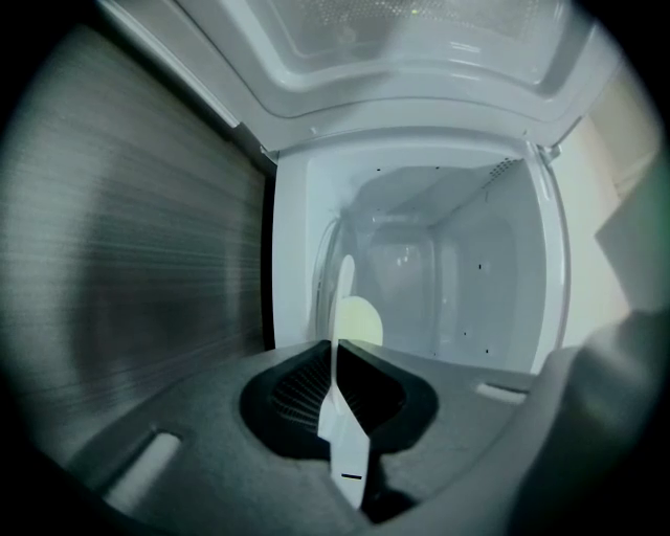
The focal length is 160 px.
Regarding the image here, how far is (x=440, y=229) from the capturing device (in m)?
0.291

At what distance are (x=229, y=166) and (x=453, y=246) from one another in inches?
13.24

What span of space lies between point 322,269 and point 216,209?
0.301 feet

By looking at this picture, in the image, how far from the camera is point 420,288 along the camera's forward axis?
0.333 metres

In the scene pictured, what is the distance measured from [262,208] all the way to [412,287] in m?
0.335

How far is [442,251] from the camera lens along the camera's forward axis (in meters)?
0.295

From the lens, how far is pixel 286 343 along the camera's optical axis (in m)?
0.106

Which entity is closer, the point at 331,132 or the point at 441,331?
the point at 331,132

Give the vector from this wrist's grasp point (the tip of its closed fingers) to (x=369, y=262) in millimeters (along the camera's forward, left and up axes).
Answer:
(246, -67, 63)

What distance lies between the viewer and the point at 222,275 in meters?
0.089

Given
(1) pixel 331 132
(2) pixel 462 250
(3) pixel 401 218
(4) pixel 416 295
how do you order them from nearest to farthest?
(1) pixel 331 132, (2) pixel 462 250, (3) pixel 401 218, (4) pixel 416 295

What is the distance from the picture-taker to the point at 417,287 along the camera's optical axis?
33.5cm

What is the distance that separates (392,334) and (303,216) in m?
0.344

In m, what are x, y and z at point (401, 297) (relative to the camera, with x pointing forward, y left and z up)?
(0.343, -0.150, -0.072)

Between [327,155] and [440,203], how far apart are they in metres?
0.189

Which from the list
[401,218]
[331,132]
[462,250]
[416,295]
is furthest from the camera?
[416,295]

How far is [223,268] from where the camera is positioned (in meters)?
0.091

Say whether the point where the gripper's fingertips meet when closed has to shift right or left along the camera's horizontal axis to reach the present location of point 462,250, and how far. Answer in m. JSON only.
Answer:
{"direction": "right", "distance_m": 0.205}

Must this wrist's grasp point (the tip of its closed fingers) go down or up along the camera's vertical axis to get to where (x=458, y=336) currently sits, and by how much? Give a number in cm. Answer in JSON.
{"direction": "down", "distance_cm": 7.3}

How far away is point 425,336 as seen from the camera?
32.2cm

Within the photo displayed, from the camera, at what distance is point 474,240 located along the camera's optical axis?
18.8cm

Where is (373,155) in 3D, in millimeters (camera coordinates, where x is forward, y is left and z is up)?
(101, -27, 82)

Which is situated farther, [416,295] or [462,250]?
[416,295]

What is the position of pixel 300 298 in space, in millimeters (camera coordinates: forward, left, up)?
(104, 24, -22)

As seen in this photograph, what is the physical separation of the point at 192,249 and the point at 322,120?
107mm

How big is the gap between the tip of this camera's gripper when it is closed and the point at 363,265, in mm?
257

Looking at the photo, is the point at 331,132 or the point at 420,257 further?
the point at 420,257
